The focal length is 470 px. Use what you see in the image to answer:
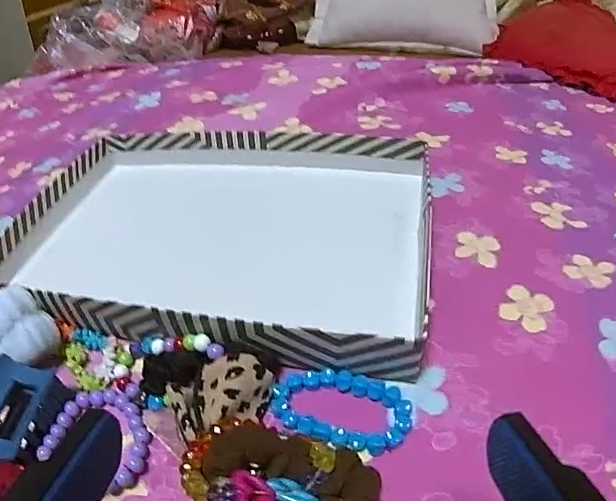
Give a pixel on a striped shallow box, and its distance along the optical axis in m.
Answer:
(245, 331), 0.239 m

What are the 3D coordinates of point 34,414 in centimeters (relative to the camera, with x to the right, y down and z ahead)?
(-14.9, 8.7, 20.8)

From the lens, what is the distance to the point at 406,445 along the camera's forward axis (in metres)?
0.213

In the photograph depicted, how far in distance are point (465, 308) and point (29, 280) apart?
0.335 m

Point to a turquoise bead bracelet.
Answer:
(343, 410)

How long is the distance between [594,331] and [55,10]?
5.325 feet

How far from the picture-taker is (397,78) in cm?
56.0

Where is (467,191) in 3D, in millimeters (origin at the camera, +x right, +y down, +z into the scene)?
(140, -53, 389)

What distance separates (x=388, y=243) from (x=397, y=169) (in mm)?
101

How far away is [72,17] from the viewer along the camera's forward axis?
86.5cm

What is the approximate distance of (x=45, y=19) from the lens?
4.035 feet

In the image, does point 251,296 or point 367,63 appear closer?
point 251,296

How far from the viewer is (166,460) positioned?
0.212 m

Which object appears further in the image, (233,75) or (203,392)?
(233,75)

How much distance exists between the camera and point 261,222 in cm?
36.6

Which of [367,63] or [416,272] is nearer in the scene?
[416,272]

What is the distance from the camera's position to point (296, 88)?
1.994 ft

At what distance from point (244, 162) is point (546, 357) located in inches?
12.42

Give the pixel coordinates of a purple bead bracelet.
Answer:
(138, 446)

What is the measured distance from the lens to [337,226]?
0.355 metres
